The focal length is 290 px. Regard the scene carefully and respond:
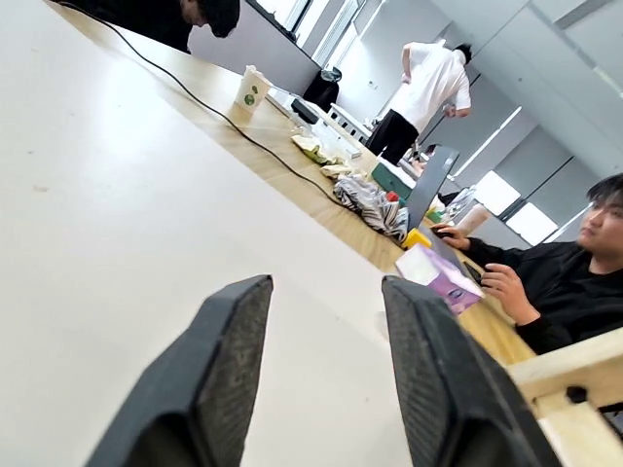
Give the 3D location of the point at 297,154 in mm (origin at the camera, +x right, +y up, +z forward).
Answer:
(-61, 269, 774)

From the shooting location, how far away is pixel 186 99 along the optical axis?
0.559 m

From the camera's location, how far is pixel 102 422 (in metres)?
0.134

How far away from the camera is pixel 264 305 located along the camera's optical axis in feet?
0.304

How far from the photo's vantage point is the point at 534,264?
1.021 m

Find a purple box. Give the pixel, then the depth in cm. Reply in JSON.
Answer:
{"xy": [439, 277], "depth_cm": 50.1}

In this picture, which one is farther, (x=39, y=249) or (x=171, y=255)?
(x=171, y=255)

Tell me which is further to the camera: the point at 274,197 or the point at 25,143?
the point at 274,197

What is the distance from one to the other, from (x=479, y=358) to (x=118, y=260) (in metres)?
0.221

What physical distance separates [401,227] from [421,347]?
67.0 centimetres

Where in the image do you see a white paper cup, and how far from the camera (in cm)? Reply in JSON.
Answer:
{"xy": [252, 89], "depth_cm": 75.6}

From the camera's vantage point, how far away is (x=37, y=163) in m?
0.218

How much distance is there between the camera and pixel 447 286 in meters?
0.510

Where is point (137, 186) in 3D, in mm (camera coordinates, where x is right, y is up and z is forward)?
(-167, 64, 269)

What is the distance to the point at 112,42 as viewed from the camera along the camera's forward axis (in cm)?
54.1

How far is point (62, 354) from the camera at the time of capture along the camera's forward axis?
0.470ft

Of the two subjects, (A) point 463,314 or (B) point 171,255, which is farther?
(A) point 463,314

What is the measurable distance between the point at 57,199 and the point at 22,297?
8.9 centimetres

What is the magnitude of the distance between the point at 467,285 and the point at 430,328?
53.0cm
